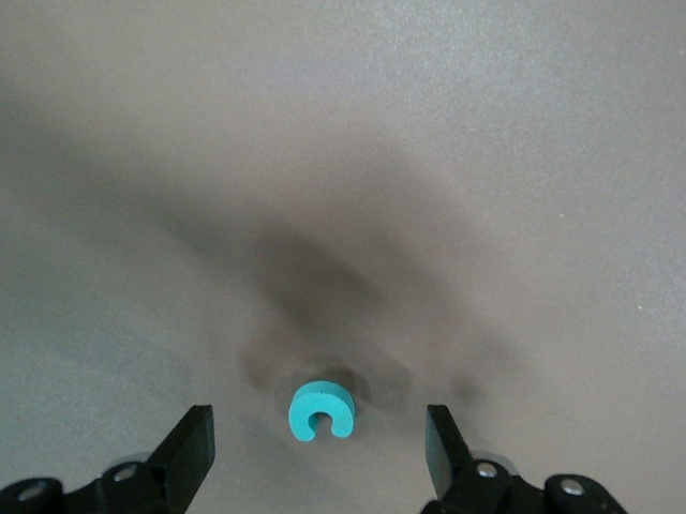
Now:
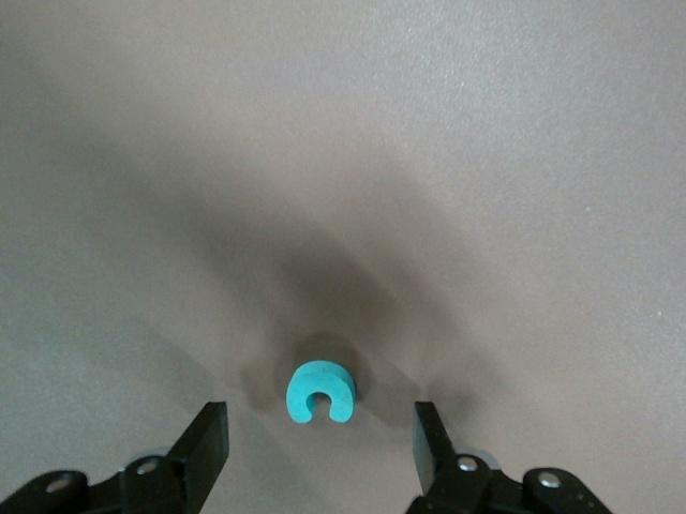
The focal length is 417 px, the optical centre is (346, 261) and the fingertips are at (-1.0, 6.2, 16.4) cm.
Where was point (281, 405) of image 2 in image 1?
[282, 412]
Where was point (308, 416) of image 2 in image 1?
[311, 434]
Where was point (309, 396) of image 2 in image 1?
[310, 416]
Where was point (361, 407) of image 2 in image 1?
[368, 410]
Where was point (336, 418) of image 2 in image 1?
[338, 434]
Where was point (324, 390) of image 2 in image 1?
[324, 409]
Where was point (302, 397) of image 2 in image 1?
[304, 418]
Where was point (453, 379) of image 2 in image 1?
[464, 373]
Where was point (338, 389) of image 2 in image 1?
[337, 408]
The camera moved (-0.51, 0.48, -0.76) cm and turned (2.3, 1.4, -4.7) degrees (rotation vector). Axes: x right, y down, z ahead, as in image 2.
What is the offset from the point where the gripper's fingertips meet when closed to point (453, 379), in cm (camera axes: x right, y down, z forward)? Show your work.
Match in image 1: (464, 373)
Lens distortion: small
Corrected for the turn = (464, 373) rotated by (-2.3, -1.4, 4.7) degrees = (444, 399)
Parallax in y = 399 - 379 = 20 px
Pixels from centre = 399 - 261 = 138 px
Depth = (focal length × move down - pixels from centre × move ahead) / parallax = (417 × 0.48 - 138 × (-0.76)) / 20 = (200.16 - (-104.88)) / 20 = 305.04 / 20 = 15.3 cm
Right of the camera = (x - centre x) × depth / focal length = (453 - 346) × 15.3 / 417 = 3.9 cm
Down from the camera = (y - centre y) × depth / focal length = (379 - 261) × 15.3 / 417 = 4.3 cm
From the fingertips = (right, down, depth) - fingertips = (3.9, 4.3, 15.3) - (-1.0, 6.2, 16.4) = (4.9, -1.9, -1.1) cm
Between the fingers? no
